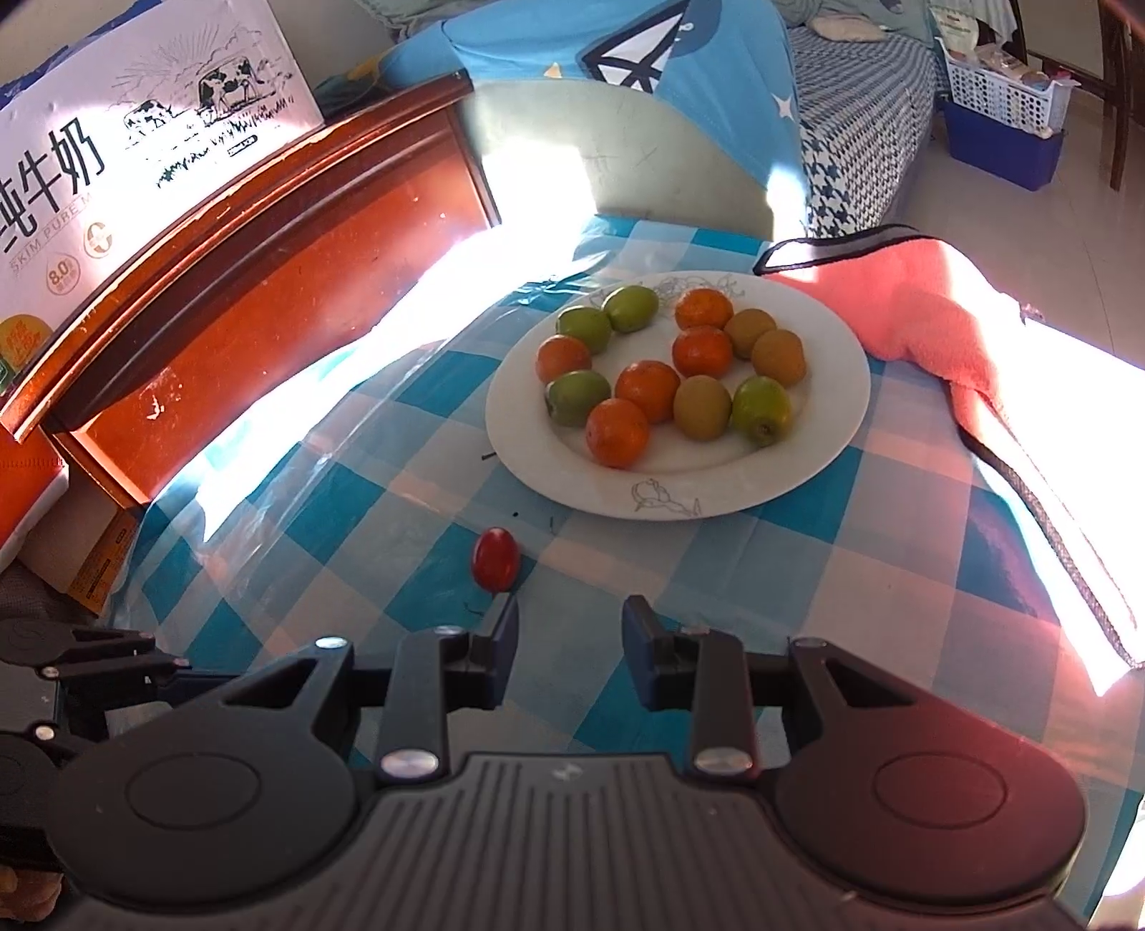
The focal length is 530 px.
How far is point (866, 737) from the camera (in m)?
0.056
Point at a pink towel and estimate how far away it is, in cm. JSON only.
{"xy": [1020, 409], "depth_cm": 17.1}
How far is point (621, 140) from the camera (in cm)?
37.7
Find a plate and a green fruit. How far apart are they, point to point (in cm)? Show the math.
Plate: pixel (681, 480), depth ≈ 22.6 cm
Green fruit: pixel (570, 399), depth ≈ 25.8 cm
Gap across the image ≈ 6.2 cm
Depth gap = 25.8 − 22.6 = 3.2 cm
Total distance = √(gap across the image² + depth gap²) = √(6.2² + 3.2²) = 7.0 cm
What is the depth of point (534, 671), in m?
0.201
